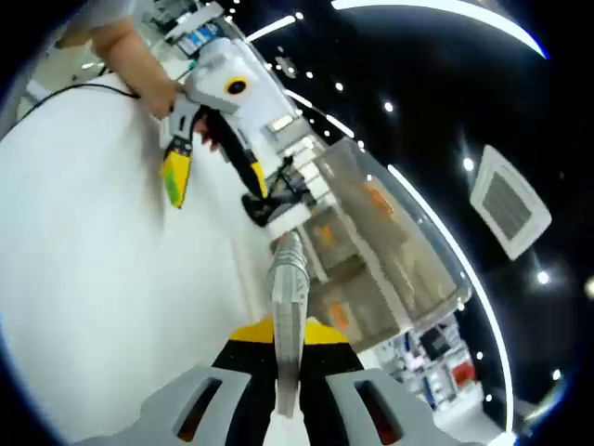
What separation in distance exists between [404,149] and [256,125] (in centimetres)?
329.1

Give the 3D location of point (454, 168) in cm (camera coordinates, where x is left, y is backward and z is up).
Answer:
(-228.5, -196.2, 86.1)

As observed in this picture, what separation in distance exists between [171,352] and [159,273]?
63 mm

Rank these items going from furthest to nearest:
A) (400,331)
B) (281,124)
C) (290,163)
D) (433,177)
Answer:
(281,124) > (433,177) > (290,163) > (400,331)

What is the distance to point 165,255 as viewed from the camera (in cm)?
14.4

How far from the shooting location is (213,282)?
0.606ft

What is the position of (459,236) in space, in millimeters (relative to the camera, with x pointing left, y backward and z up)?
(-2941, -2509, -116)

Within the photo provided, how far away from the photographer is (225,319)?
0.17 m

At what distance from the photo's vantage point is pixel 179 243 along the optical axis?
0.550 ft

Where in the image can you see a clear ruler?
(289, 316)

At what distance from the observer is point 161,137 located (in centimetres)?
14.9

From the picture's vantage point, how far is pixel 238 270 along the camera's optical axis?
23.8cm

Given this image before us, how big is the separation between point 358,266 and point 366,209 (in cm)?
11.3

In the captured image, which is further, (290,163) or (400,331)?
(290,163)

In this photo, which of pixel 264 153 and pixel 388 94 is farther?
pixel 388 94

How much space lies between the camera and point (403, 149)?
9.797ft

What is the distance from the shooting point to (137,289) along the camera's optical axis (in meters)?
0.10

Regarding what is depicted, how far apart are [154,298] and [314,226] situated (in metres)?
0.26
